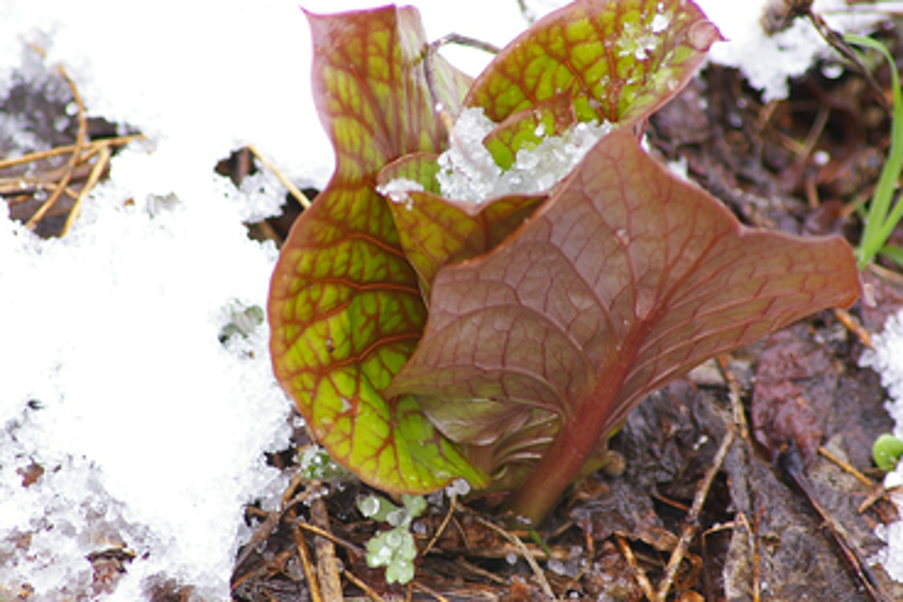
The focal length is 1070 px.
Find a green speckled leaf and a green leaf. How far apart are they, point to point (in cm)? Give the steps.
Green speckled leaf: pixel (600, 57), depth ~ 23.7 cm
Green leaf: pixel (363, 258), depth ~ 23.4 cm
Gap across the image ~ 6.9 cm
Depth gap = 23.7 - 23.4 = 0.3 cm
Total distance = sqrt(gap across the image**2 + depth gap**2) = sqrt(6.9**2 + 0.3**2) = 6.9 cm
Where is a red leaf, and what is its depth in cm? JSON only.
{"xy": [608, 304], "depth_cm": 21.7}
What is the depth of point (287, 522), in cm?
26.3
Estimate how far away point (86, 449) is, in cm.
25.2
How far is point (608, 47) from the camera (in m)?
0.236
